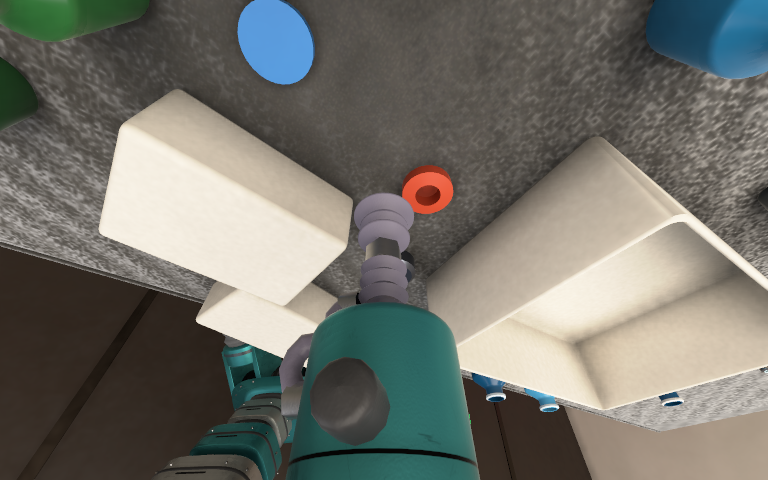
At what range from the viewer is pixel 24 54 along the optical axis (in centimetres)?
18.0

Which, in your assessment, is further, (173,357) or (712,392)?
(173,357)

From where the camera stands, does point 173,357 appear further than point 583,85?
Yes

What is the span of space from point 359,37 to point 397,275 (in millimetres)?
151

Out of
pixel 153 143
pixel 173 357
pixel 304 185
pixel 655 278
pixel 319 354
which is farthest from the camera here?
pixel 173 357

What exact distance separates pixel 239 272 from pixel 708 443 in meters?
2.148

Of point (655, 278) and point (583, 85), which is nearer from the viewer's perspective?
point (583, 85)

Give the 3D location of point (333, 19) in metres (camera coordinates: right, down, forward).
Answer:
(-0.028, -0.123, 0.167)

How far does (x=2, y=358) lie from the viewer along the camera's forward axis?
79.8 centimetres

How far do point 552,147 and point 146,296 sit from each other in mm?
1307

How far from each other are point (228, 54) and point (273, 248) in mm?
122

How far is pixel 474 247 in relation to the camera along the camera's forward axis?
0.894 feet

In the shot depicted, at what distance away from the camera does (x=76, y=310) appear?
93.9 cm

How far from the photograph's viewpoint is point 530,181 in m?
0.239

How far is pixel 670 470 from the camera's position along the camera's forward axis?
143.0 centimetres

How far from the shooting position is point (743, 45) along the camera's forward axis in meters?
0.126

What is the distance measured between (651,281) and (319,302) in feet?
1.169

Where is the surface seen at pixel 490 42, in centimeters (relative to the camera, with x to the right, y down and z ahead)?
(6.2, -11.5, 17.4)

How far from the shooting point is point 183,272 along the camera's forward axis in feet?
1.062

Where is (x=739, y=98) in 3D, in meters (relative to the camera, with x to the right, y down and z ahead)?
(0.230, -0.092, 0.194)

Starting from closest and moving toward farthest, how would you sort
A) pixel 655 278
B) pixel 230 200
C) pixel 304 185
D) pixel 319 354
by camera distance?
pixel 319 354
pixel 230 200
pixel 304 185
pixel 655 278

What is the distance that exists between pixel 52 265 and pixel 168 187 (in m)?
1.253

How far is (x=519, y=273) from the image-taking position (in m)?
0.217
